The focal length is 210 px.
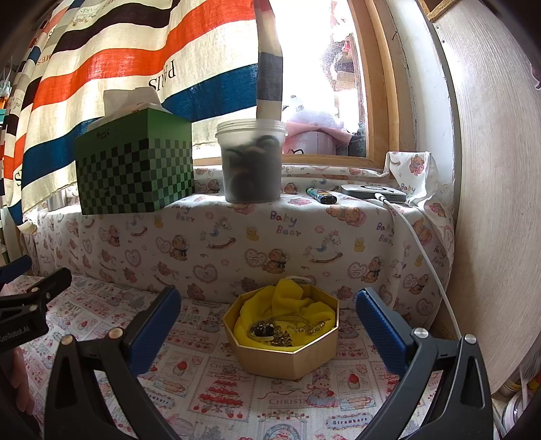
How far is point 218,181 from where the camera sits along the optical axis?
34.1 cm

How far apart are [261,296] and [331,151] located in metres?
0.340

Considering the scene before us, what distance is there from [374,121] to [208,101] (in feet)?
1.014

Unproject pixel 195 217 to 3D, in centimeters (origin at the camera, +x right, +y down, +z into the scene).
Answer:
(-9.3, -1.3, 24.8)

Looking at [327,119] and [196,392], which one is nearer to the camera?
[196,392]

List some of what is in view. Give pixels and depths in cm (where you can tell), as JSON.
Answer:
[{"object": "white cable", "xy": [404, 219]}, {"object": "green checkered tissue box", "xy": [135, 169], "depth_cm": 21.1}, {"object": "lighter", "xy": [320, 194], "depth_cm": 25.9}, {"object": "gold octagonal box", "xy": [287, 355], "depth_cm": 14.4}, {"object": "raised ledge", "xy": [236, 237], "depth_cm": 25.3}, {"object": "plastic jar", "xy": [252, 162], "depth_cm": 24.1}]

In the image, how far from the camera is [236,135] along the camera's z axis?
0.226 meters

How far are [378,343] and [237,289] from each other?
0.736 ft

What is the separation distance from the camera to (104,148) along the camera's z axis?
201 mm

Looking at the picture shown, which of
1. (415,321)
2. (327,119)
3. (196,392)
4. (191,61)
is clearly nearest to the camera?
(196,392)

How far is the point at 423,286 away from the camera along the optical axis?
24.7cm

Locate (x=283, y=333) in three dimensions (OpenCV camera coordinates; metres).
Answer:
(0.016, 0.111, 0.199)

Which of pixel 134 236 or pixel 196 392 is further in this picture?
pixel 134 236

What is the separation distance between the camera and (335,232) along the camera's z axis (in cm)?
23.1

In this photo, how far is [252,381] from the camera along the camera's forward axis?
0.510 feet

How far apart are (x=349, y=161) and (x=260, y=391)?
384 millimetres

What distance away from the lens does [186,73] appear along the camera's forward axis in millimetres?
241

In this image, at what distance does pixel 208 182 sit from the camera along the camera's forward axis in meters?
0.343
